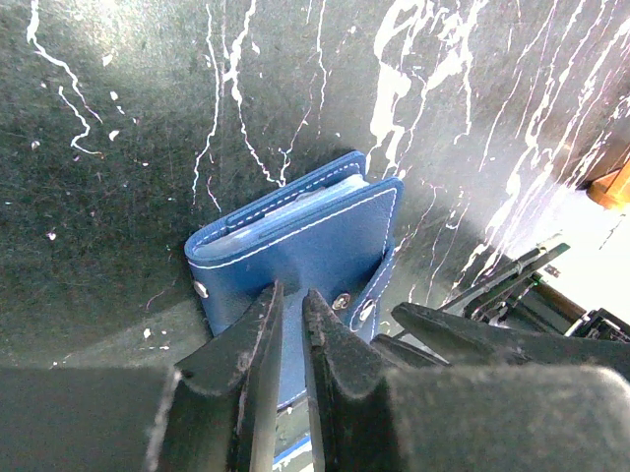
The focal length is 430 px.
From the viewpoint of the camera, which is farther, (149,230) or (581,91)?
(581,91)

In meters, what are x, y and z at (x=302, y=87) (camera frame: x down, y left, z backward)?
(-0.043, 0.004, -0.124)

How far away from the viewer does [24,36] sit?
0.07 metres

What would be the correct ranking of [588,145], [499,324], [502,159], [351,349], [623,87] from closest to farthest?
[351,349] → [502,159] → [623,87] → [588,145] → [499,324]

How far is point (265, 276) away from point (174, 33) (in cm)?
7.5

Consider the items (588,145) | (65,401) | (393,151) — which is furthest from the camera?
(588,145)

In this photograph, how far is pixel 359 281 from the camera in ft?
0.58

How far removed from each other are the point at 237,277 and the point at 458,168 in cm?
13.8

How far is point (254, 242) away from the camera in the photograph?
0.13 metres

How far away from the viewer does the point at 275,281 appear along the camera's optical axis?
0.467 ft

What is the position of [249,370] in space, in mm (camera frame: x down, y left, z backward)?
(25, 12, -78)

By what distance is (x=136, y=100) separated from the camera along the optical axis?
95 mm

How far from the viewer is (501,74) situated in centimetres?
19.2

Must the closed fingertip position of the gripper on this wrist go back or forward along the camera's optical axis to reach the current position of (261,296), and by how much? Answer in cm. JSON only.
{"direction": "back", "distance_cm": 1.9}

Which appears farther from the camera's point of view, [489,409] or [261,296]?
[261,296]

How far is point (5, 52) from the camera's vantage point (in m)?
0.07

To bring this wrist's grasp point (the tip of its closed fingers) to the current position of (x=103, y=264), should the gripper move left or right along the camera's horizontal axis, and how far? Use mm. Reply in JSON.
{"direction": "left", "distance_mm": 49}

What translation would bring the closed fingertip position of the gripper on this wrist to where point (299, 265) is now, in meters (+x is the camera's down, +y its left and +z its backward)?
(-0.009, -0.004, 0.004)

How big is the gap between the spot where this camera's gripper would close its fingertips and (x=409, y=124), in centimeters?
8.1

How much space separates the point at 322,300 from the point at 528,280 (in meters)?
0.37

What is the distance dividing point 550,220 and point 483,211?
0.16 m

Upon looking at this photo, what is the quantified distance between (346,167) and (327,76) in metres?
0.04

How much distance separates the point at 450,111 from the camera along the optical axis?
18.2 cm

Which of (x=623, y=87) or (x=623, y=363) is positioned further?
(x=623, y=87)

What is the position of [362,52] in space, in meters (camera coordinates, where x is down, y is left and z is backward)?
(-0.056, -0.015, -0.131)

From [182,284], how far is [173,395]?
0.10 m

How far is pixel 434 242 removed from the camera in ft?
0.83
